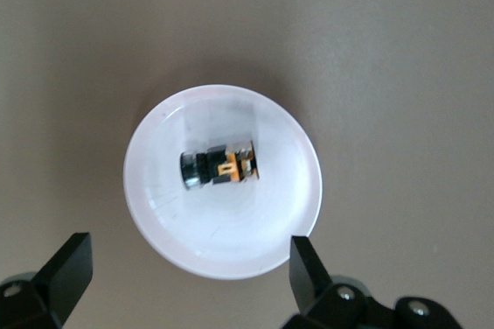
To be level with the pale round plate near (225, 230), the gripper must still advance 16.3cm.
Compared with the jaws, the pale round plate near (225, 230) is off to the right.
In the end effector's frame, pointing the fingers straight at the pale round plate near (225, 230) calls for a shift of 2.1cm to the right and 6.8cm down.
